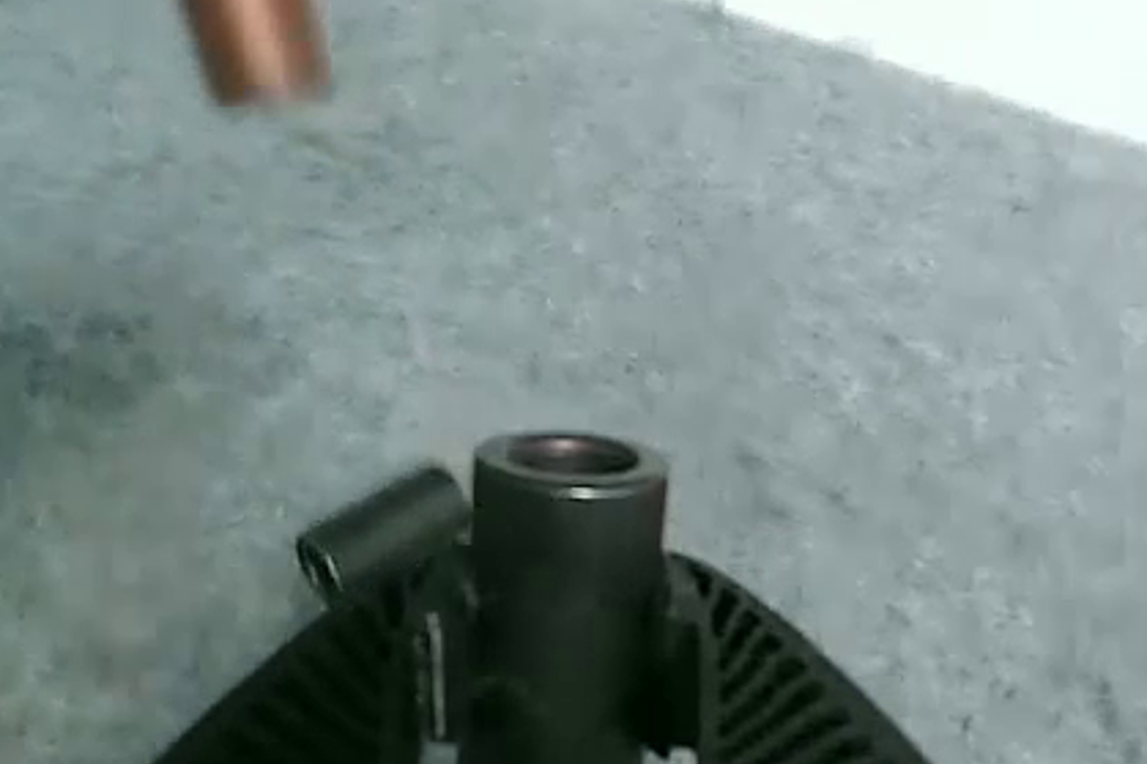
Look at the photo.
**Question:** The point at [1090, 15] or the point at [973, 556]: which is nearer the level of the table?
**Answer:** point at [973, 556]

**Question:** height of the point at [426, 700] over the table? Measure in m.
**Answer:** 0.117

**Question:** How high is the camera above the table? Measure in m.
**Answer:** 0.208

